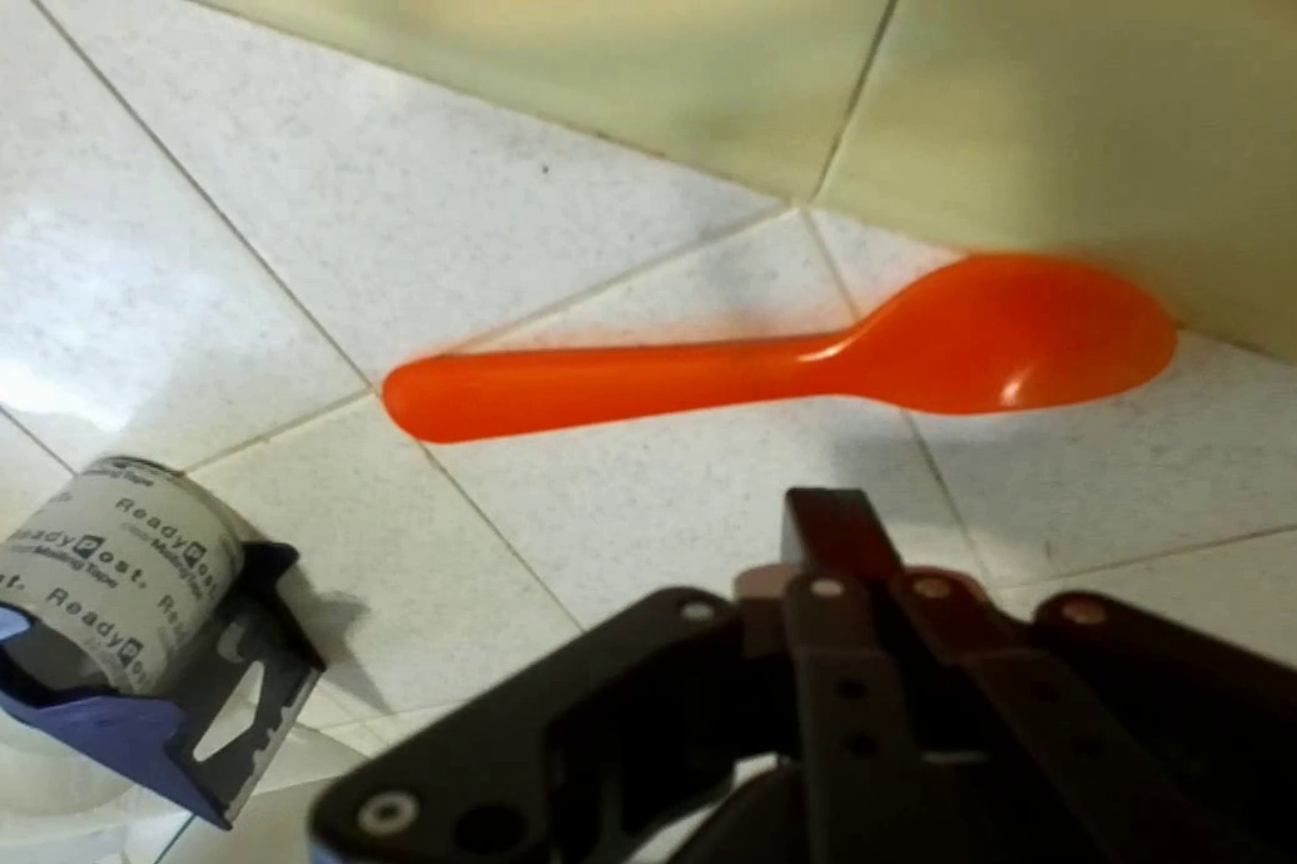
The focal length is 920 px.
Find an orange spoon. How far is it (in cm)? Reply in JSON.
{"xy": [1014, 333], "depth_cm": 16.5}
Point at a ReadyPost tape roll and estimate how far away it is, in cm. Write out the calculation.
Location: (118, 565)
Endpoints: (26, 522), (164, 677)
Size in the image = √((164 - 26)² + (677 - 522)²) = 208 px
Real size ≈ 5.1 cm
Distance = focal length × real size / size in the image = 920 × 5.1 / 208 = 22.6 cm
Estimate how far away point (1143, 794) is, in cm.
8.1
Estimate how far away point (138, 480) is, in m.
0.24
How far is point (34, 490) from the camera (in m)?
0.27
